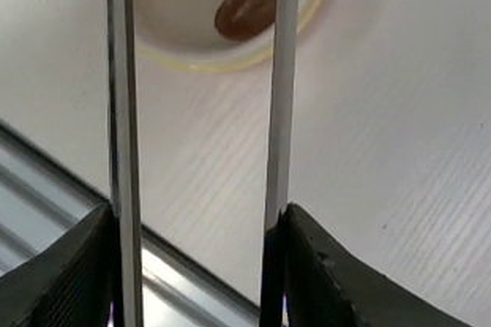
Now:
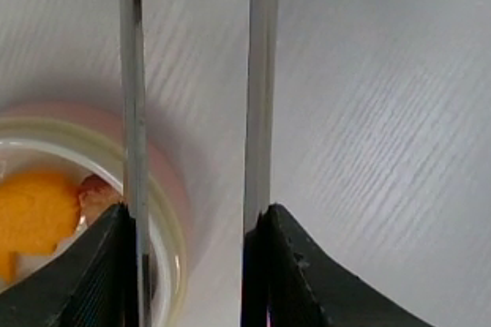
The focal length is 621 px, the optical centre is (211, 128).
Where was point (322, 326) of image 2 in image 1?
on the gripper
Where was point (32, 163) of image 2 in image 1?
out of view
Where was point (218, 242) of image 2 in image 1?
out of view
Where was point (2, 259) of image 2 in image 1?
out of view
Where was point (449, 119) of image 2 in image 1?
out of view
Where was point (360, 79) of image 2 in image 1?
out of view
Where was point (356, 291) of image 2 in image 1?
on the gripper
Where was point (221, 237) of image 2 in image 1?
out of view
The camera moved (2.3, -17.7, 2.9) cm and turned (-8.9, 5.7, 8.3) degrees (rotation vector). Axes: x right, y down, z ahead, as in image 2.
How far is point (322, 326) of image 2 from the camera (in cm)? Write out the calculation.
In image 1: it moves with the camera, so can't triangulate
Estimated depth ≈ 7.9 cm
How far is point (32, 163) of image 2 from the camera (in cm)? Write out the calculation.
In image 1: out of view, so can't triangulate
Estimated depth ≈ 24.9 cm
